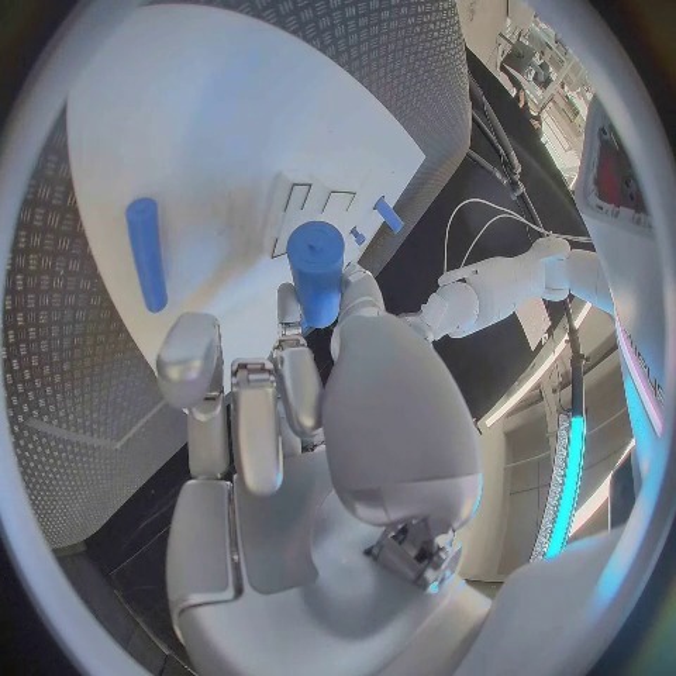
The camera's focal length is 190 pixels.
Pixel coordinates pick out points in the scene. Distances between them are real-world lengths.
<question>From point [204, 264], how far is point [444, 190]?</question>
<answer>roughly 75.9 centimetres</answer>
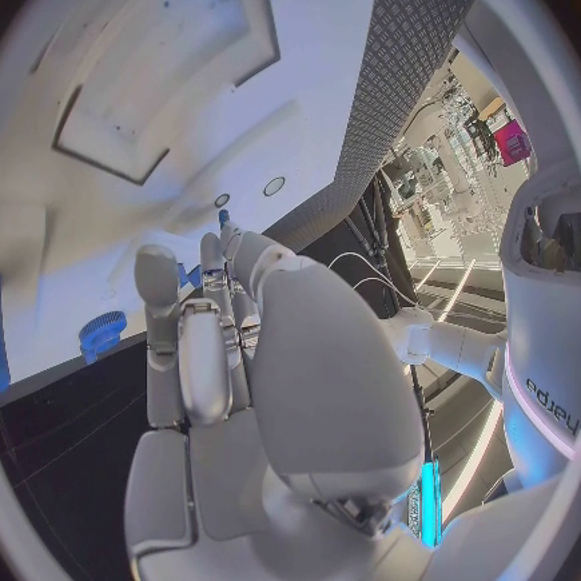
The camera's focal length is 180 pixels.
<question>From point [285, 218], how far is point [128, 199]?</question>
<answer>roughly 21.8 centimetres</answer>
